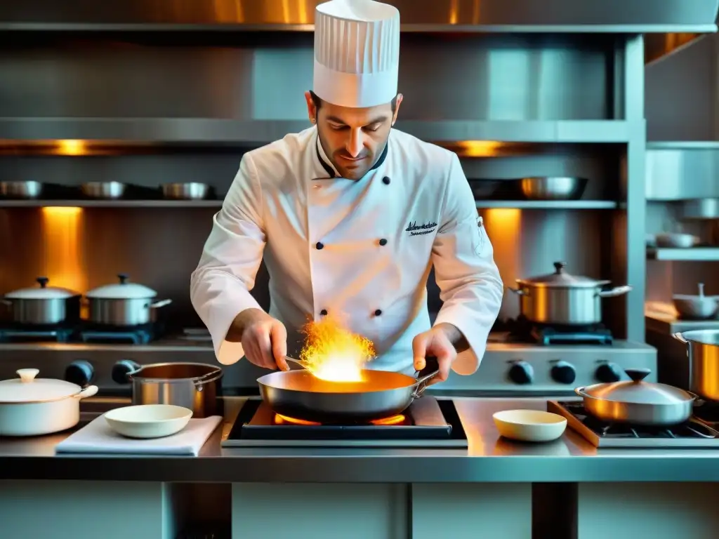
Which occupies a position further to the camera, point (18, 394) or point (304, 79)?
point (304, 79)

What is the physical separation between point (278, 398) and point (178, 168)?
222 cm

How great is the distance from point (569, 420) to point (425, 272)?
787mm

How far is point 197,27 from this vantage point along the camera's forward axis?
10.2 ft

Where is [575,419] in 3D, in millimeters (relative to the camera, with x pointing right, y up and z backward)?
(505, -350, -1662)

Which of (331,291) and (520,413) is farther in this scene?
(331,291)

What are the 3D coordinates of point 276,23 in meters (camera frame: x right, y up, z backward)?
(-0.36, 1.07, -3.10)

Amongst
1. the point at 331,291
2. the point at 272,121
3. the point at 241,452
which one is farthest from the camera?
the point at 272,121

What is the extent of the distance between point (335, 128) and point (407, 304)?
70 centimetres

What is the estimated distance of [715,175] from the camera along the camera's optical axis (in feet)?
11.3

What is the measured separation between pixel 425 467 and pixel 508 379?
1651mm

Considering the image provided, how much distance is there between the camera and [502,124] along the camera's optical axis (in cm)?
311

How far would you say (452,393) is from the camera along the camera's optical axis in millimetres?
2986

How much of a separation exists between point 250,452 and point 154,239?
2264 millimetres

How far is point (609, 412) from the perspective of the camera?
1569 mm

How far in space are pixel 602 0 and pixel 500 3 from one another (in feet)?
1.47

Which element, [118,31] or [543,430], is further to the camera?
[118,31]

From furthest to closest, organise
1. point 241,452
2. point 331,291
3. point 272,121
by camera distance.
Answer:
point 272,121 → point 331,291 → point 241,452

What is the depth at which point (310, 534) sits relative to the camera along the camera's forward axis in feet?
4.99

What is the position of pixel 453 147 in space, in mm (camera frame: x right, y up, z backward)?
(439, 566, -3307)

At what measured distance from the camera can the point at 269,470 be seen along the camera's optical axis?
1.43m

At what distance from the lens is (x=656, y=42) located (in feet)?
10.7

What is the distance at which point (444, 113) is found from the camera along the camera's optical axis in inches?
136
